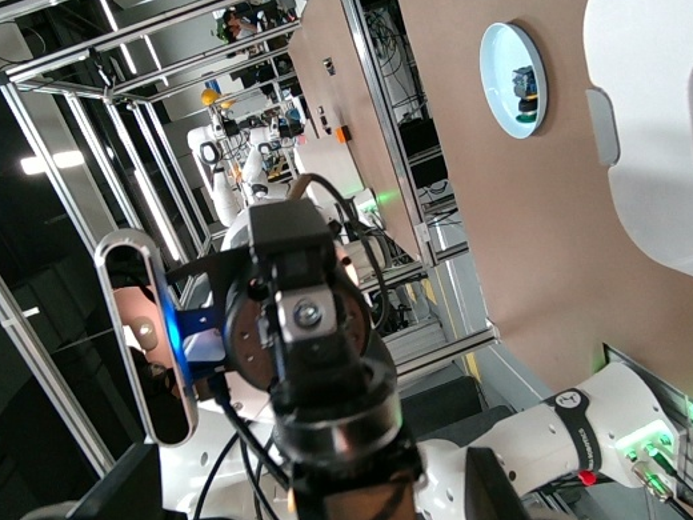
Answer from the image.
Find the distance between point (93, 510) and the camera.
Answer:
Looks like 113mm.
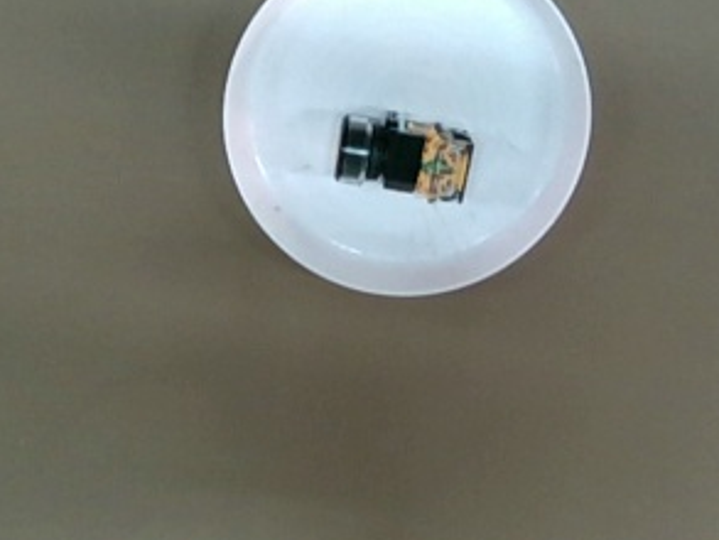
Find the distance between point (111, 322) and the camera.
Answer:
Looks like 541mm.
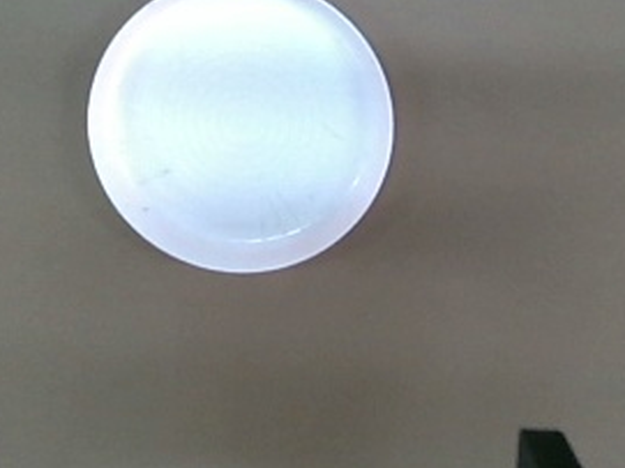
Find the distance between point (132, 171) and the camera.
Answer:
Looks like 561mm.
